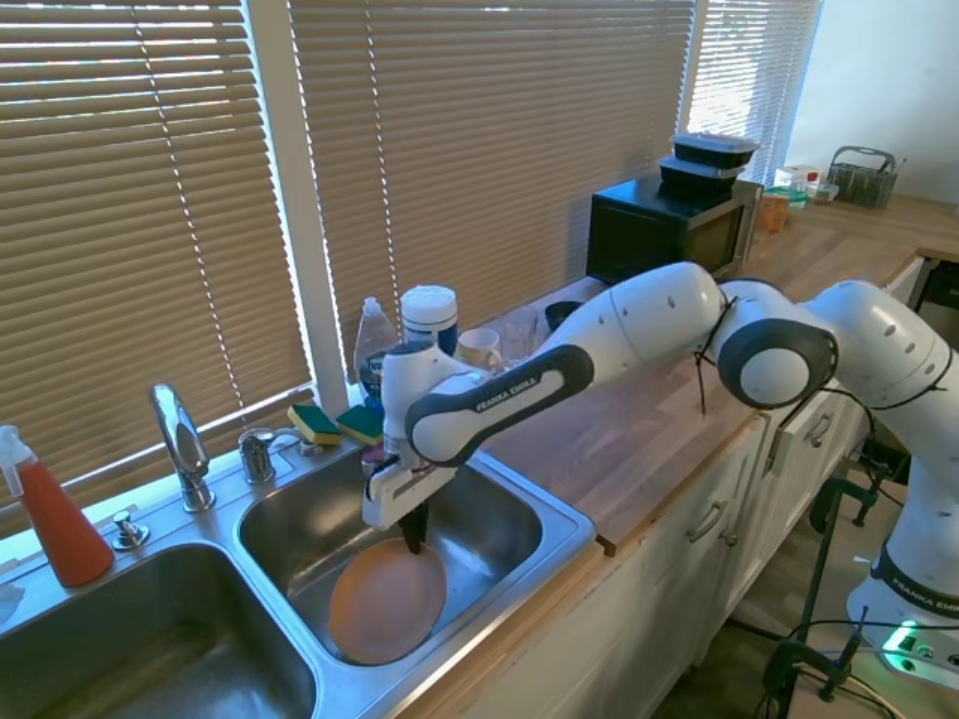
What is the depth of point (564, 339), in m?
0.74
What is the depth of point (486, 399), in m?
0.75
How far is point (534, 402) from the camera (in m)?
0.74
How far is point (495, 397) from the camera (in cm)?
74.6
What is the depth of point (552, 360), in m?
0.73
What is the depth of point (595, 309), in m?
0.75
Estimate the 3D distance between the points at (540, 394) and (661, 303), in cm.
18.0
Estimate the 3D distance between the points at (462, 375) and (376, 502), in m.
0.22
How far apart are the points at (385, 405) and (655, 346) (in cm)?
38.7
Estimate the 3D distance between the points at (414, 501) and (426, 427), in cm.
21.2
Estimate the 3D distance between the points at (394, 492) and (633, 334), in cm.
41.3
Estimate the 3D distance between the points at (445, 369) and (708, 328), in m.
0.35
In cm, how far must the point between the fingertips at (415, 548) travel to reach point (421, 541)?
2.0
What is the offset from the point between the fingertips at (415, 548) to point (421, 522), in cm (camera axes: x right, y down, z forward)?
1.2, -5.0, -2.0
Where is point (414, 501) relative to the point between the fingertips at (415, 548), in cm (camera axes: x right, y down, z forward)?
0.4, -9.3, -6.3
